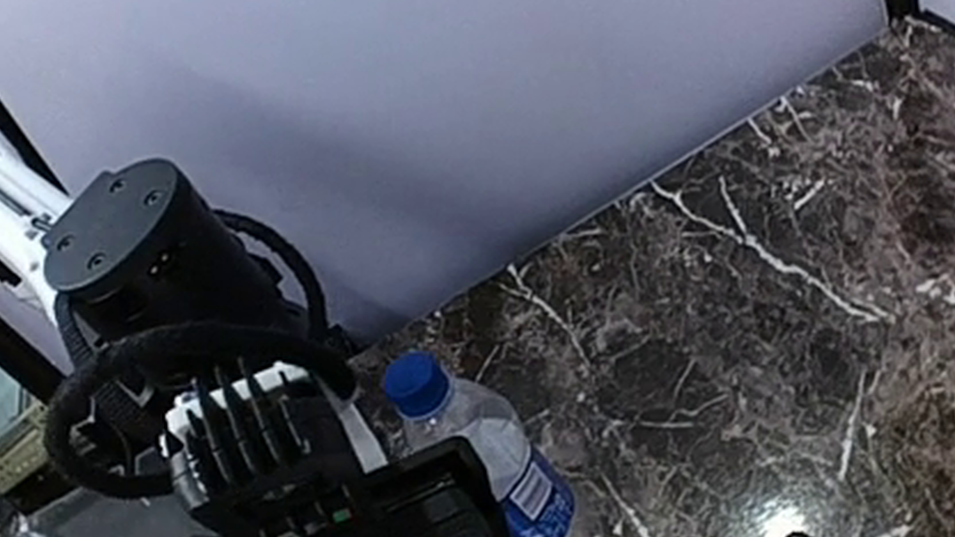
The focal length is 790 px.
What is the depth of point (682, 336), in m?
0.612
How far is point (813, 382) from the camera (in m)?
0.525
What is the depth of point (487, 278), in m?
0.764
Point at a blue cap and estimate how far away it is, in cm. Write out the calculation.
Location: (414, 382)
Endpoints: (398, 360), (436, 409)
Span in the image = √((436 − 398)² + (409 − 360)²) = 62 px
Actual span ≈ 3.1 cm
Depth = focal length × actual span ÷ span in the image = 790 × 3.1 ÷ 62 = 39.5 cm
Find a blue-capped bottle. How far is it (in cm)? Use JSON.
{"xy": [552, 524], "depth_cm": 44.4}
